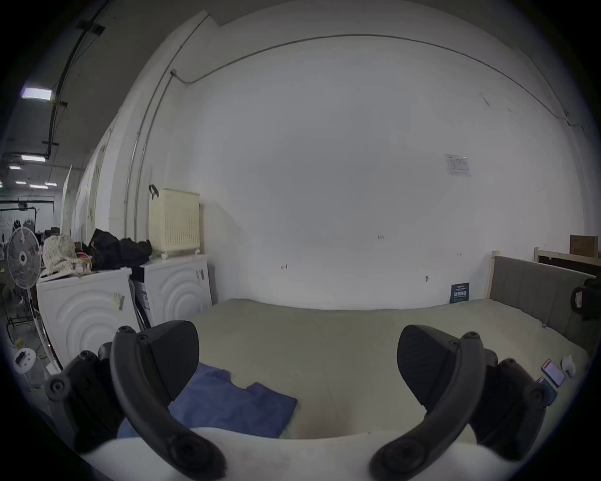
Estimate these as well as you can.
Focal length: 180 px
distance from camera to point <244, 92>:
124.7 cm
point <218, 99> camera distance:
132.5 cm
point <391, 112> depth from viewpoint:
97.6 cm
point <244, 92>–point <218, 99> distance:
34.0 cm
